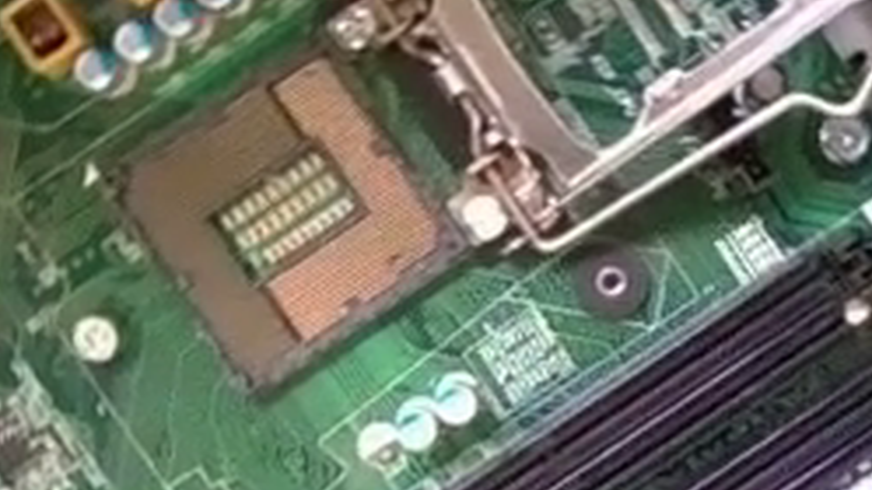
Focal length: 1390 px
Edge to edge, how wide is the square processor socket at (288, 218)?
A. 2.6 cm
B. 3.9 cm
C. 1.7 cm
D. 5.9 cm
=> B
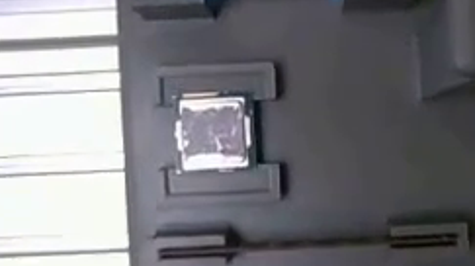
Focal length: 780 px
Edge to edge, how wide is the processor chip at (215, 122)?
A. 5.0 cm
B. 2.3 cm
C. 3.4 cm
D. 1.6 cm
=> C
